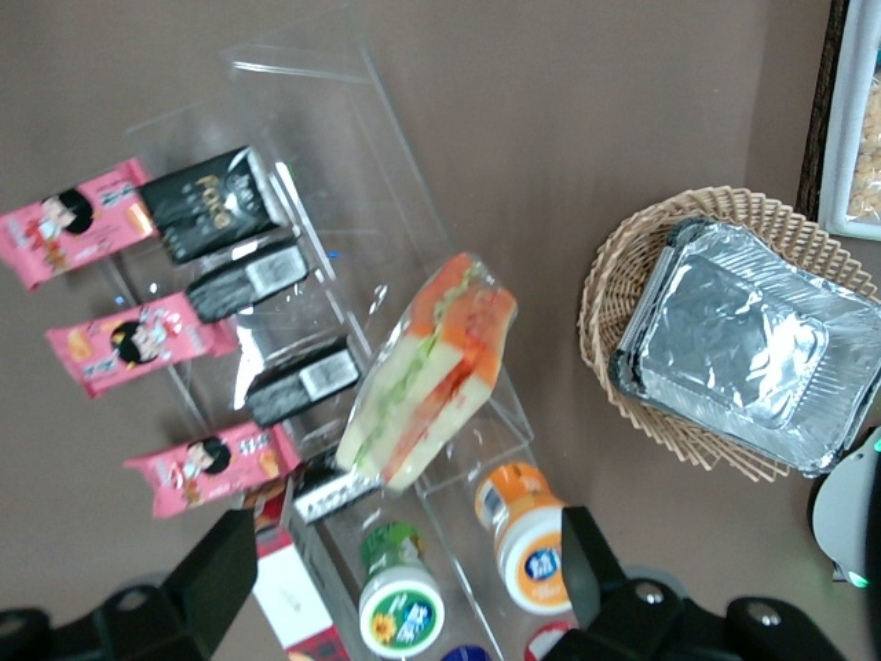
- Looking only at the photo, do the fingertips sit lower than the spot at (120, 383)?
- yes
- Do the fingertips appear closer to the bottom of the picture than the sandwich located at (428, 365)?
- yes
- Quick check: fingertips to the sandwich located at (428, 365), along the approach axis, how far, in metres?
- 0.08m
